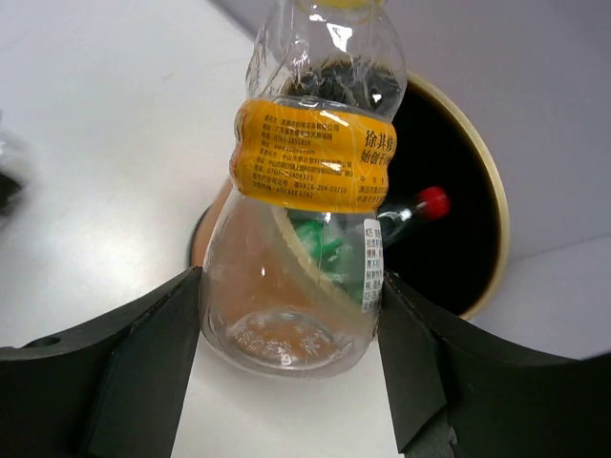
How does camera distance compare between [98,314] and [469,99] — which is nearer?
[98,314]

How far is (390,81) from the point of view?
0.406 feet

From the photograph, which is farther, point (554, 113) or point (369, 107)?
point (554, 113)

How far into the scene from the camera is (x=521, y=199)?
59.3 centimetres

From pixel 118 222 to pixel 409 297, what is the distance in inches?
16.05

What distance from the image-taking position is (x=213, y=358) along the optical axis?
1.415 feet

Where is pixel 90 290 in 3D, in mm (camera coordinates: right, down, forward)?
(-232, 60, 399)

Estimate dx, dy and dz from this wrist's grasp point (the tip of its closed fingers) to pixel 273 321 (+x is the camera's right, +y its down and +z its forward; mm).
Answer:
(-4, 11, -29)

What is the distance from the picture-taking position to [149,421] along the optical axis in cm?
9.3

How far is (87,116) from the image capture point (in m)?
0.46

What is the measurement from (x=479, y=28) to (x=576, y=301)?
1.308ft

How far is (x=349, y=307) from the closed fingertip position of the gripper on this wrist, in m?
0.04

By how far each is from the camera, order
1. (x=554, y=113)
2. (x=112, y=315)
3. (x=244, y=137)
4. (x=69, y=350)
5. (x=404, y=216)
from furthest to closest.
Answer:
(x=554, y=113) > (x=404, y=216) > (x=244, y=137) > (x=112, y=315) > (x=69, y=350)

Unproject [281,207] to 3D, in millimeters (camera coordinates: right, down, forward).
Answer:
(-8, -8, 115)

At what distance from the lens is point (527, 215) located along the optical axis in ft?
2.00

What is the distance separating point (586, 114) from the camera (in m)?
0.46

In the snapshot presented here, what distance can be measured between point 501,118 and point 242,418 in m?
0.51

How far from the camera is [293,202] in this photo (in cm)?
11.3

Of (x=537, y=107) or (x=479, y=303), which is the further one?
(x=537, y=107)

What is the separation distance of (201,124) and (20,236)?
25.6 centimetres

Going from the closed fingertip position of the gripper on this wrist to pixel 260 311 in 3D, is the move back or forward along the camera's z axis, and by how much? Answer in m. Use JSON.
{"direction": "back", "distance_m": 0.028}

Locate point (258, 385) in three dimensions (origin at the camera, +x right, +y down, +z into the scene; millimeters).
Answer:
(-57, 179, 443)

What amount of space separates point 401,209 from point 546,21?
0.913ft

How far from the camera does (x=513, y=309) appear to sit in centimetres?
61.8

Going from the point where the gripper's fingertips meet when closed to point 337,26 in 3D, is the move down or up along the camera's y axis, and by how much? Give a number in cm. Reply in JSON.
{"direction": "up", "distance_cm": 8.5}

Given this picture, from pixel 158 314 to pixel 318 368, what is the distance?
0.06 meters

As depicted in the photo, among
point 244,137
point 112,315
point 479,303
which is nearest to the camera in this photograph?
point 112,315
